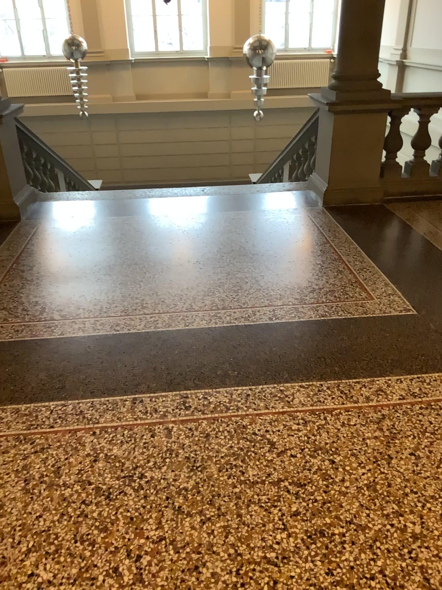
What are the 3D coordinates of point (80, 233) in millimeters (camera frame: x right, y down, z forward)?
(-1163, -465, 4082)

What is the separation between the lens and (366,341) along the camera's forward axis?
8.47 feet

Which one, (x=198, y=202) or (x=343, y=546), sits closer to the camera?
(x=343, y=546)

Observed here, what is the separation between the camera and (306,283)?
3.19m

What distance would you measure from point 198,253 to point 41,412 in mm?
1843

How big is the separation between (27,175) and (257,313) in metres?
3.06

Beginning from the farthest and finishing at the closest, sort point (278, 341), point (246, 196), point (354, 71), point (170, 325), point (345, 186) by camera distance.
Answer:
point (246, 196)
point (345, 186)
point (354, 71)
point (170, 325)
point (278, 341)

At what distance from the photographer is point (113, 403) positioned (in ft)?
7.15

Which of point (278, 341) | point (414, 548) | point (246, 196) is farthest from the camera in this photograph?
point (246, 196)

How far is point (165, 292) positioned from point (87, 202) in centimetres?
213

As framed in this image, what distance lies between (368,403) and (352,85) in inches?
122

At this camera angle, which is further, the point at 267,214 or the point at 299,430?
the point at 267,214

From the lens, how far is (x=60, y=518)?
1.66 m

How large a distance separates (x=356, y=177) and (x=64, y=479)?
3.71m

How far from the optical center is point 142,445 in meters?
1.96

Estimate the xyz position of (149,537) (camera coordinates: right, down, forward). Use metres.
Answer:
(-0.23, 0.81, 1.60)

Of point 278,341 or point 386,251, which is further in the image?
point 386,251

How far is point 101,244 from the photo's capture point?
3.86 m

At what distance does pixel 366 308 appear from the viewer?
9.45 feet

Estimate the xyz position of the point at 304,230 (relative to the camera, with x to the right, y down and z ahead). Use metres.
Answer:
(0.70, -0.48, 4.07)

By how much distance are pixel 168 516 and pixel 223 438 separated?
0.41 m

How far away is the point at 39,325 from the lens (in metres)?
2.80

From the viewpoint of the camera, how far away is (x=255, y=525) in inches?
64.1
